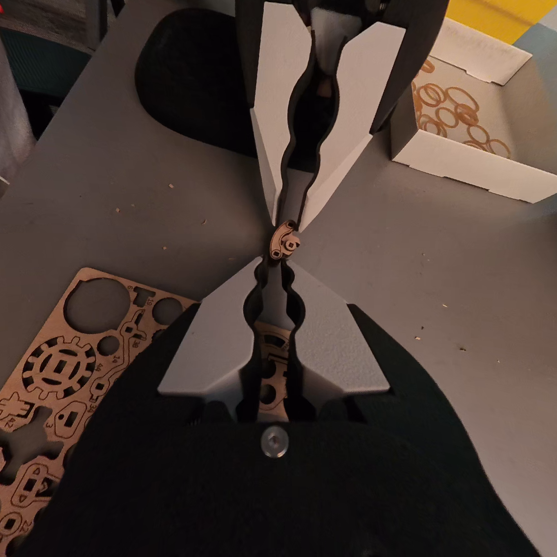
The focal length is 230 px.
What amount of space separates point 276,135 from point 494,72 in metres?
0.363

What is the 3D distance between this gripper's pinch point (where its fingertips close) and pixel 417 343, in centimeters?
12.0

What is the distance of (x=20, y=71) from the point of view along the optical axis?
0.280 m

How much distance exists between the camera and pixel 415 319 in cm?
17.5

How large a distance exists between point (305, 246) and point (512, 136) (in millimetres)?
310

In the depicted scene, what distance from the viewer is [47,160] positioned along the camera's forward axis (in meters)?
0.149

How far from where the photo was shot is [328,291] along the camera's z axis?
0.338ft

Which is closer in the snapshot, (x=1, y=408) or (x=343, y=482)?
(x=343, y=482)

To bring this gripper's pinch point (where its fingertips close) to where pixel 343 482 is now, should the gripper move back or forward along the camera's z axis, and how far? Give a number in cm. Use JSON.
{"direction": "back", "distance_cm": 10.9}

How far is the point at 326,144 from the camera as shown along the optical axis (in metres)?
0.124

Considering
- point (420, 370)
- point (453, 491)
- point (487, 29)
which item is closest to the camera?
point (453, 491)

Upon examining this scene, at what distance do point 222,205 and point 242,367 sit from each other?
5.08 inches

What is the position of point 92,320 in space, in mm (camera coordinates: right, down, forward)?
(-103, 23, 129)

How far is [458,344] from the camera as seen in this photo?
0.176 metres

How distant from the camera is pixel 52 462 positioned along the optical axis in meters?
0.106

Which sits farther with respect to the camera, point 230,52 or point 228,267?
point 230,52

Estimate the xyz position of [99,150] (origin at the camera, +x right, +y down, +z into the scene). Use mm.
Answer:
(-121, -87, 159)

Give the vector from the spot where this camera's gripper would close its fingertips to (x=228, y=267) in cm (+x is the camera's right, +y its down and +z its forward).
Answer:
(-3.1, 0.6, 0.2)

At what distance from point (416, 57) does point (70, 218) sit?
20.3 cm

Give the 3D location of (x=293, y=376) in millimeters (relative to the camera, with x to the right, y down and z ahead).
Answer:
(5, 32, 77)

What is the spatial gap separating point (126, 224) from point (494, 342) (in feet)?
0.924

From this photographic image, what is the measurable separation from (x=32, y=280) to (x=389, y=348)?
0.180m

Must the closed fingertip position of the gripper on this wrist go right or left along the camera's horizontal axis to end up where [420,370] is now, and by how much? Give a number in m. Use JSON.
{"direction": "right", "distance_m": 0.044}

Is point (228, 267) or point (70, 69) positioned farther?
point (70, 69)

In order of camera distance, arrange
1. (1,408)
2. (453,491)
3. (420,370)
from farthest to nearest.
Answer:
(1,408) → (420,370) → (453,491)

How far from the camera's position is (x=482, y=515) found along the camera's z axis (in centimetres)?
4.3

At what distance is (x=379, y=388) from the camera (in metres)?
0.064
